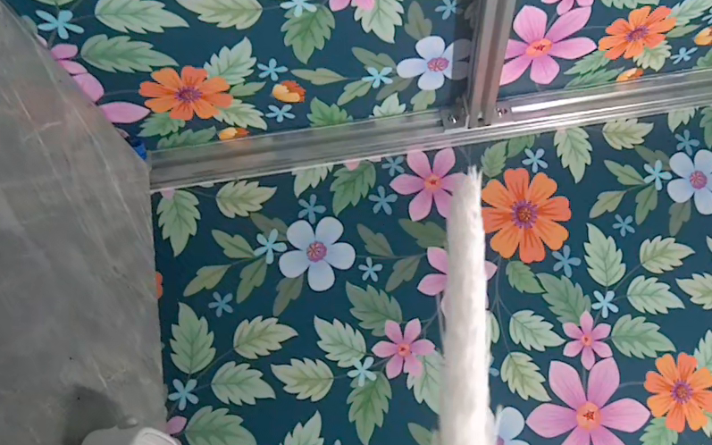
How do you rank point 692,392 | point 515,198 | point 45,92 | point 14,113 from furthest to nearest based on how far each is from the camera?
point 515,198, point 692,392, point 45,92, point 14,113

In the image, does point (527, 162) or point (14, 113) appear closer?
point (14, 113)

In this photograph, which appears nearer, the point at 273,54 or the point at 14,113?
the point at 14,113

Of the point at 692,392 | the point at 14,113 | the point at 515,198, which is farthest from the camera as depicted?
the point at 515,198

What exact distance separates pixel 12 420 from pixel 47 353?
6.2 centimetres

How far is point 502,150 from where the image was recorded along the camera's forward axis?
0.772 m

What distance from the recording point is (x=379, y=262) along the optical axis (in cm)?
73.7

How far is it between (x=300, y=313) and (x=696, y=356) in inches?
18.85

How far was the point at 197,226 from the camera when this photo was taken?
2.540 ft

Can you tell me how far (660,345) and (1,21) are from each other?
68.7 cm

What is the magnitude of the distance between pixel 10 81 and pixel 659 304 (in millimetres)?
663

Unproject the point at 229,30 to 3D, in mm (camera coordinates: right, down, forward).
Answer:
(-111, -163, 617)

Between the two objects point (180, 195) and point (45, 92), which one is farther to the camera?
point (180, 195)

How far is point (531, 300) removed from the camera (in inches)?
27.52

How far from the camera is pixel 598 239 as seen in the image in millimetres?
715

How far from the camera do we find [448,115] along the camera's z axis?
76.5 cm

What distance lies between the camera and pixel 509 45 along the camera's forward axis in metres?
0.667

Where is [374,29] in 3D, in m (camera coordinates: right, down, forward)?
(0.024, -0.178, 0.634)

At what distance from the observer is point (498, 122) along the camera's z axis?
753 mm

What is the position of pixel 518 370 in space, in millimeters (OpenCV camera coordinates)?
(191, 164, 673)

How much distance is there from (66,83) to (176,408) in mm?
328

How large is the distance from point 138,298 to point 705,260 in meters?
0.650

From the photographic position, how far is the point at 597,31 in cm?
66.0
